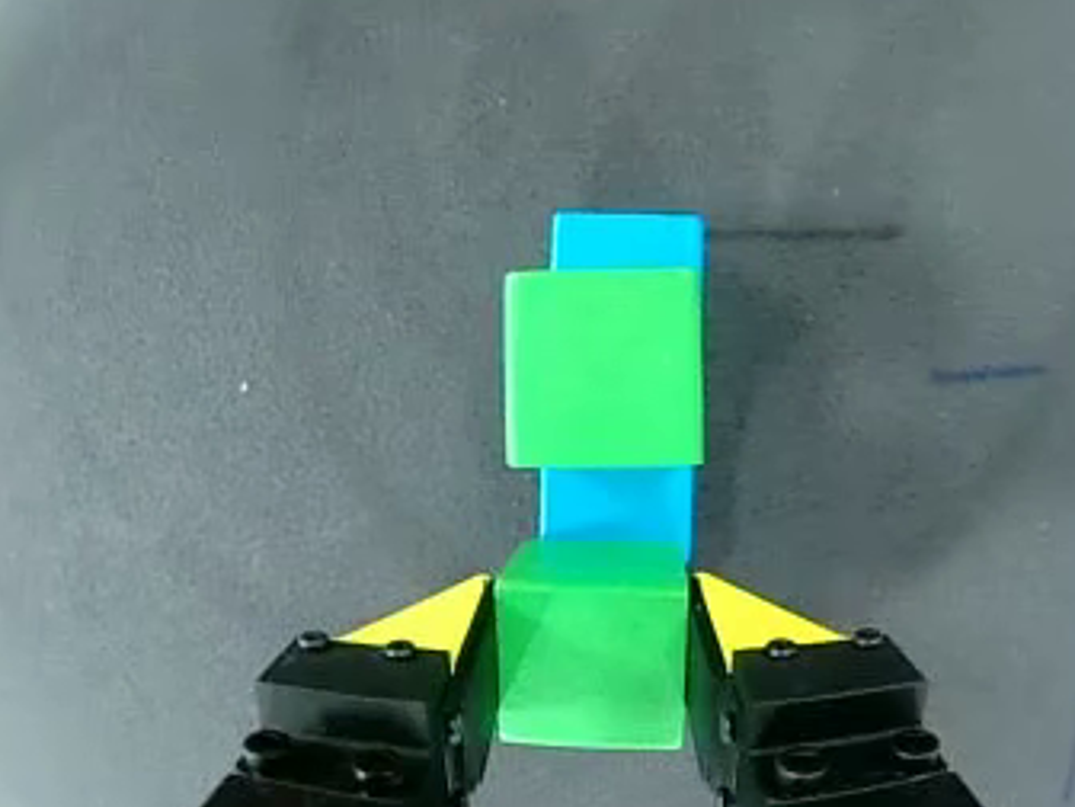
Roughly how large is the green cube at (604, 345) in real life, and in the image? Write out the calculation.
Real size ≈ 2.9 cm
Edge pixels: (604, 270), (604, 465)
Size in pixels = 465 - 270 = 195 px
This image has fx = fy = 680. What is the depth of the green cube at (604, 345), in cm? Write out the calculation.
Depth = focal length · real size / size in pixels = 680 · 2.9 / 195 = 10.1 cm
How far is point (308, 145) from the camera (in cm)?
16.7
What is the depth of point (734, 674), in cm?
7.1
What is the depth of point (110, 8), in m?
0.176
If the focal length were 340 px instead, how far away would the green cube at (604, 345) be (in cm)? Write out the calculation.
Depth = focal length · real size / size in pixels = 340 · 2.9 / 195 = 5.1 cm
